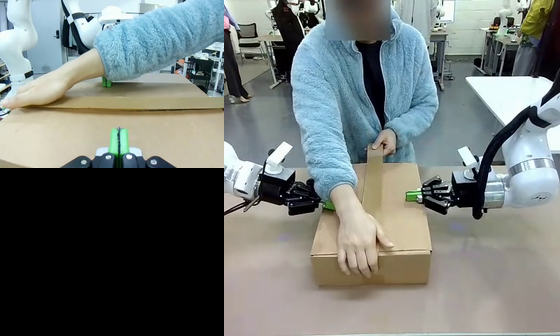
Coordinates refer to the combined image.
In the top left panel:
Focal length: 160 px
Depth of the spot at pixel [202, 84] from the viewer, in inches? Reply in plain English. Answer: In camera coordinates, the spot at pixel [202, 84] has a depth of 103.5 in.
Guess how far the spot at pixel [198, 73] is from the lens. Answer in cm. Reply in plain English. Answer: The distance between the lens and the spot at pixel [198, 73] is 249.6 cm.
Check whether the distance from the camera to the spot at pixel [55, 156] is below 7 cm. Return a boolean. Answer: false
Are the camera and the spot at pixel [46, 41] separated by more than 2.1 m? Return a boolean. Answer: true
